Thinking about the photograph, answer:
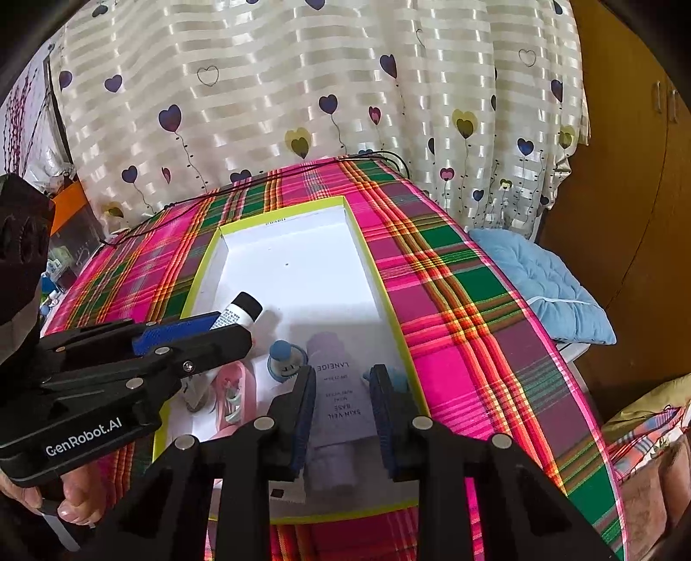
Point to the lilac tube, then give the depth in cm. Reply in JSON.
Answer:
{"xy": [339, 401], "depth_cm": 12.6}

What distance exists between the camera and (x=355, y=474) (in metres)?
0.111

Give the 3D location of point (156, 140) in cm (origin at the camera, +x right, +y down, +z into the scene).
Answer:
(-42.8, -37.7, 40.8)

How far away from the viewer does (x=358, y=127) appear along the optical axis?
1.666ft

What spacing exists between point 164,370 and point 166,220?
51.3 centimetres

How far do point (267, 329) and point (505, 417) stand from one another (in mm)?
178

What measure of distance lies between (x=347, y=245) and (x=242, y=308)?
14.8 cm

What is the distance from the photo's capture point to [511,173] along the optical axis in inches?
22.49

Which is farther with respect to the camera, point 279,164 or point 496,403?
point 279,164

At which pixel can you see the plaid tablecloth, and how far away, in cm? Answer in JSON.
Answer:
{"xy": [467, 327], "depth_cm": 17.5}

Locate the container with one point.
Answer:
(380, 275)

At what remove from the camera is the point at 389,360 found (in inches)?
6.62

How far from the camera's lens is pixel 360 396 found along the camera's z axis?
0.415 ft

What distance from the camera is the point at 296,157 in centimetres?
52.4

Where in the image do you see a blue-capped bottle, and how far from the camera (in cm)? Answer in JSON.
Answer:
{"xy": [283, 358], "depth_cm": 14.7}

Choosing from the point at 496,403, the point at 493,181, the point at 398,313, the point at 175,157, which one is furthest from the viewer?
the point at 493,181

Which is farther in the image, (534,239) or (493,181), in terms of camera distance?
(534,239)

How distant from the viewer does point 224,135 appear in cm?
44.7

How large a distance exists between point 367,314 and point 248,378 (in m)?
0.097

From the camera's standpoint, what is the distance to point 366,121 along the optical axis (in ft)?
1.647

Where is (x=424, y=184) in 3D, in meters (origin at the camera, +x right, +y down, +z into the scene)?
(0.201, -0.295, 0.585)
